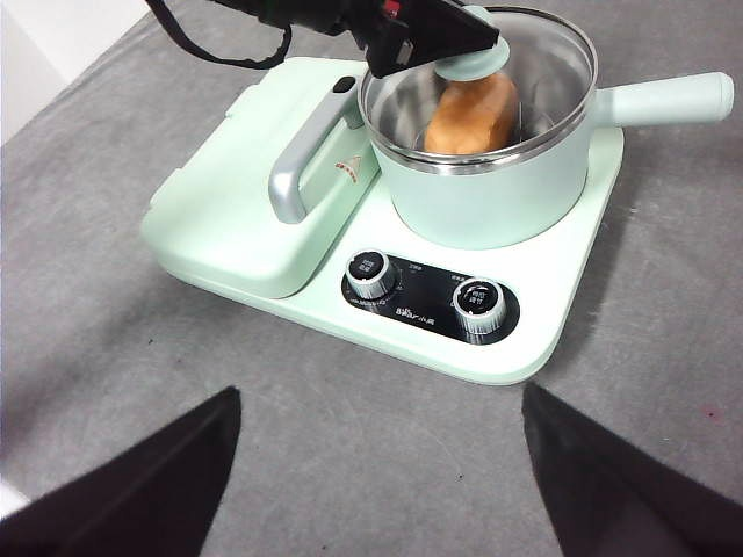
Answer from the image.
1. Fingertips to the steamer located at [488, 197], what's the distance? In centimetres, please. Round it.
24 cm.
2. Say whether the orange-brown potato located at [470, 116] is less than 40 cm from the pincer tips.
Yes.
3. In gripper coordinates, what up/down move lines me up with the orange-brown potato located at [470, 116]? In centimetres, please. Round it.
5 cm up.
